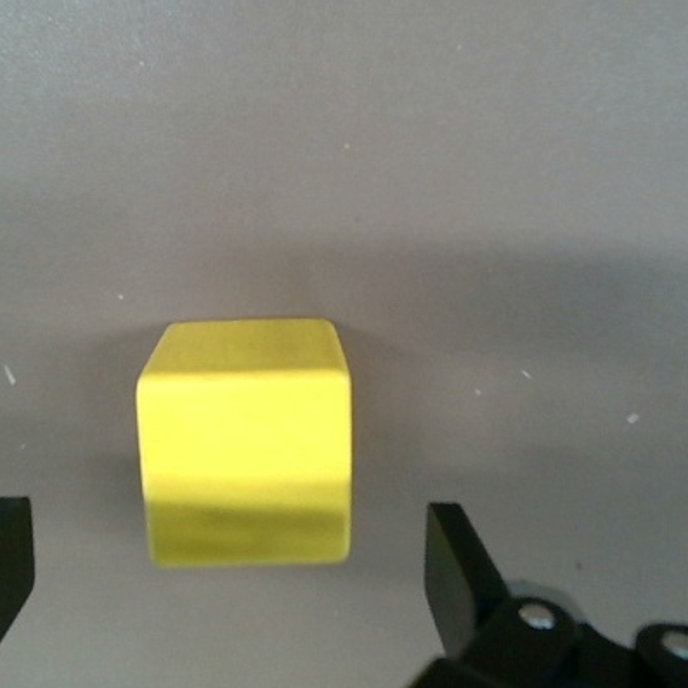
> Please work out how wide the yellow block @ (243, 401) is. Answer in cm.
That'd be about 4.9 centimeters.
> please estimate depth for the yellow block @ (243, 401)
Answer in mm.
That's 158 millimeters.
